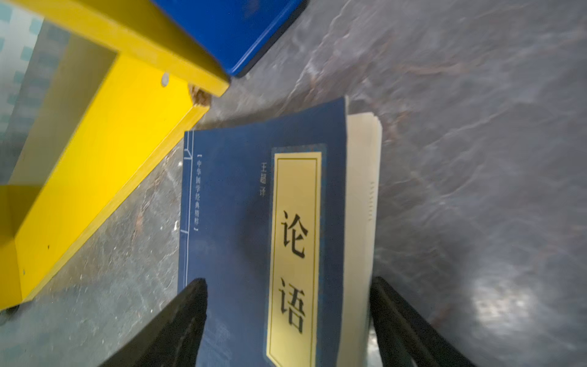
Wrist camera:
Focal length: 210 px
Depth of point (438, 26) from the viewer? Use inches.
3.3
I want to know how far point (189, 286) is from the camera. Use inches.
3.4
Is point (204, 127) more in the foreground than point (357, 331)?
no
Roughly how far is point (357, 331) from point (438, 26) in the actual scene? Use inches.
4.8
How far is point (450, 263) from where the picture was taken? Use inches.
3.3
